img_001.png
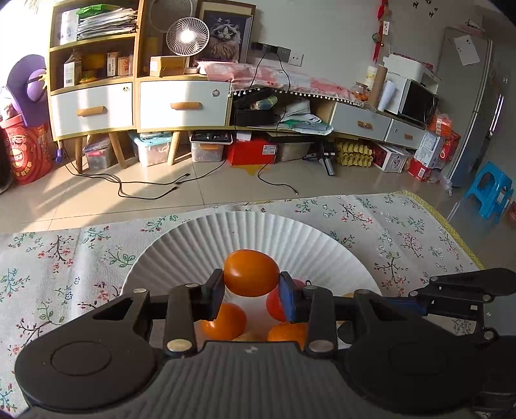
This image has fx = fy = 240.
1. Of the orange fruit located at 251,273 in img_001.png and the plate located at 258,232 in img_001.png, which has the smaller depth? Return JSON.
{"answer": "orange fruit"}
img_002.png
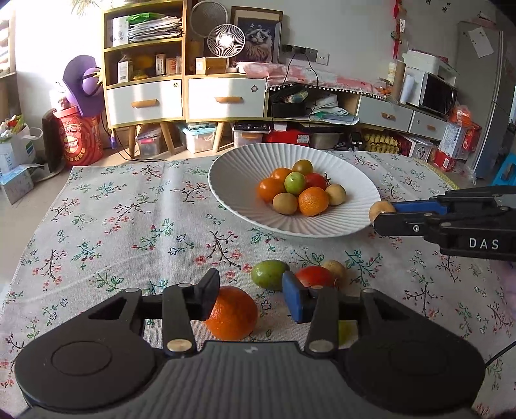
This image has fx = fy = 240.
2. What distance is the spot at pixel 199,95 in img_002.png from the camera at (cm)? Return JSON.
{"answer_cm": 95.1}
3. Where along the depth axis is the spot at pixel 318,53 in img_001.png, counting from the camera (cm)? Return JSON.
{"answer_cm": 108.1}
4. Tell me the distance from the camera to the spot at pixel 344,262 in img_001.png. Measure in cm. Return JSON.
{"answer_cm": 21.1}
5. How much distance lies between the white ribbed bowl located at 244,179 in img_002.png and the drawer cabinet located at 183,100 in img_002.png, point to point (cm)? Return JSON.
{"answer_cm": 86.5}
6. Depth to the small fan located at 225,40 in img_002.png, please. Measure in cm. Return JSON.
{"answer_cm": 90.6}
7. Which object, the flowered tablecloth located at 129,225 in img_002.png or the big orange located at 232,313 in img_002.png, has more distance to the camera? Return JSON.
{"answer": "flowered tablecloth"}
